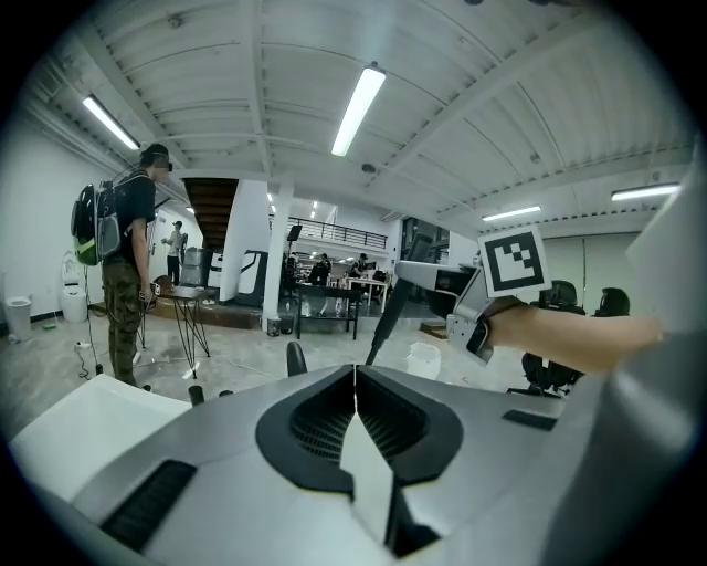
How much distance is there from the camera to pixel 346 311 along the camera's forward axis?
3179 millimetres

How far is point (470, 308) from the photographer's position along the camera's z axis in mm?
167

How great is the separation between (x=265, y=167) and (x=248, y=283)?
6.771 feet

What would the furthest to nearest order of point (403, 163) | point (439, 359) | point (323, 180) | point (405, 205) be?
point (405, 205)
point (323, 180)
point (403, 163)
point (439, 359)

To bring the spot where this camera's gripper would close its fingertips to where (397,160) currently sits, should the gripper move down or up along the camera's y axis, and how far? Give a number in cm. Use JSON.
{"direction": "up", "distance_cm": 181.4}

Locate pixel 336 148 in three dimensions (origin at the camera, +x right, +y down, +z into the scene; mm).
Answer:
(-181, -1623, 1689)

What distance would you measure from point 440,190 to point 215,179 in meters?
4.42

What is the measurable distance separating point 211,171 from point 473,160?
4.24 m

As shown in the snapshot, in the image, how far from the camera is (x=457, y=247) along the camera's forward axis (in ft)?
16.12

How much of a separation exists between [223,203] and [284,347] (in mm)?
3355

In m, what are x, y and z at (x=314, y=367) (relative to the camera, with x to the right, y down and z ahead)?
(-0.421, 0.957, 1.755)

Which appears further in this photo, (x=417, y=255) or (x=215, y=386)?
(x=215, y=386)

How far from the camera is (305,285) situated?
2500 mm

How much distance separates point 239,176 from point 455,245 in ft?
20.07

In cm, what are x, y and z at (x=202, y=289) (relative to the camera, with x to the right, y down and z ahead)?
(-155.7, 6.1, 141.1)

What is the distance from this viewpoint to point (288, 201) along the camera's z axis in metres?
2.62

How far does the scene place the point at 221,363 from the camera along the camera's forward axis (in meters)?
1.41

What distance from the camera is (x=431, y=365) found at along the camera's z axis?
1.695 ft

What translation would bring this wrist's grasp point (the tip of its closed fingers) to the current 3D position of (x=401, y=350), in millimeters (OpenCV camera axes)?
(792, 1031, 2395)

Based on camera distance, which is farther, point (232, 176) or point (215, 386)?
point (232, 176)

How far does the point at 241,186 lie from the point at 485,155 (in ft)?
12.91

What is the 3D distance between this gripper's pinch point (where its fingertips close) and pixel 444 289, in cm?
14.8

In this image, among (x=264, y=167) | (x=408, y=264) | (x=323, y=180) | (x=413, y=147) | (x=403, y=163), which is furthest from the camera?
(x=323, y=180)

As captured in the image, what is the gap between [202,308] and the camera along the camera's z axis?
7.315 ft

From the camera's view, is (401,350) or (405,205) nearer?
(401,350)

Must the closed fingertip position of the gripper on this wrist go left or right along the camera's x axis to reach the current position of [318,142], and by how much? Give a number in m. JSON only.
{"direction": "left", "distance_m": 0.471}

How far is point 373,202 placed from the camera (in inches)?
126.86
